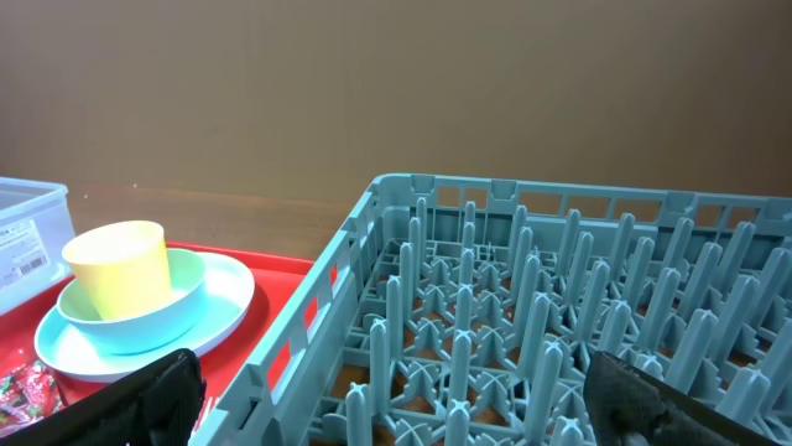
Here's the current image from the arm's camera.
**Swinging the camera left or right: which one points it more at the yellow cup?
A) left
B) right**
A)

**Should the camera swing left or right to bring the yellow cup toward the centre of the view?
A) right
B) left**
B)

